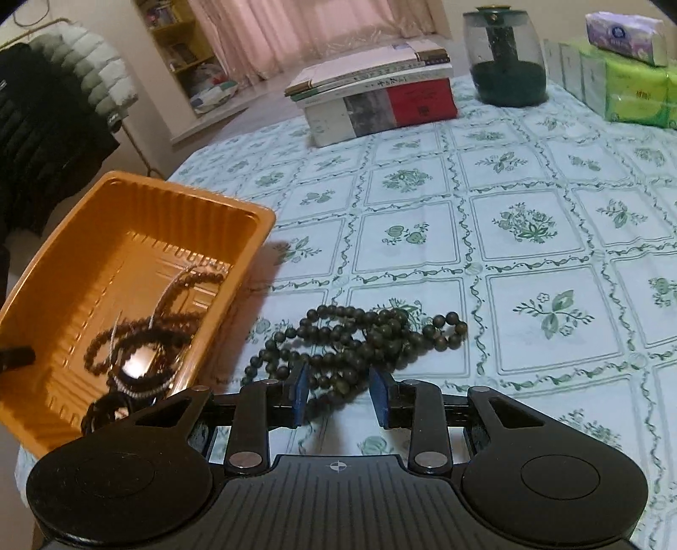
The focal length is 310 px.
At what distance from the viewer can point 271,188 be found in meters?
0.396

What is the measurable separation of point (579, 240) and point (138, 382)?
13.69 inches

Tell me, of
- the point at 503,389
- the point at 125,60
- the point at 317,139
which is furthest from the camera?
the point at 125,60

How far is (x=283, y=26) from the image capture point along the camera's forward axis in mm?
1417

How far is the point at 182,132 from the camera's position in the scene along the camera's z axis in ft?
4.609

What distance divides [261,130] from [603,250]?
67.6cm

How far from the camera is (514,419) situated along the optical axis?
0.069m

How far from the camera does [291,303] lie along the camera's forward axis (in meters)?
0.242

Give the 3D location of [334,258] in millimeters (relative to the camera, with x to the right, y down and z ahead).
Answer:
(-3, -27, 259)

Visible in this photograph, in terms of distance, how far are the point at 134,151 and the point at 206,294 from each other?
1.481m

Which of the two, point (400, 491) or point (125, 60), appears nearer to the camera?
point (400, 491)

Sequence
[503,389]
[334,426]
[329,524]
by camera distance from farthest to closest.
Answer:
[334,426], [503,389], [329,524]

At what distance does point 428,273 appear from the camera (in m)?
0.216

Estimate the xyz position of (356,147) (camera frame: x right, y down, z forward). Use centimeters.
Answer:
(2.4, -19.6, 39.7)

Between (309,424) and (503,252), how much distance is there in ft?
0.570

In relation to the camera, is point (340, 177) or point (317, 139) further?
point (317, 139)

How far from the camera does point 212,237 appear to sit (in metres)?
0.283

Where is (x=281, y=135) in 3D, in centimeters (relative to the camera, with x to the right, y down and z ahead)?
(-11.0, -30.1, 55.1)

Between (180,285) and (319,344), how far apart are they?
0.507 feet

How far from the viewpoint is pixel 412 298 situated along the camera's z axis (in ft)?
0.679

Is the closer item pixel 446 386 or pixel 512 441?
pixel 512 441

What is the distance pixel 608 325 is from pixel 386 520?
0.600 feet

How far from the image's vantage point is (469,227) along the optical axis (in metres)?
0.230
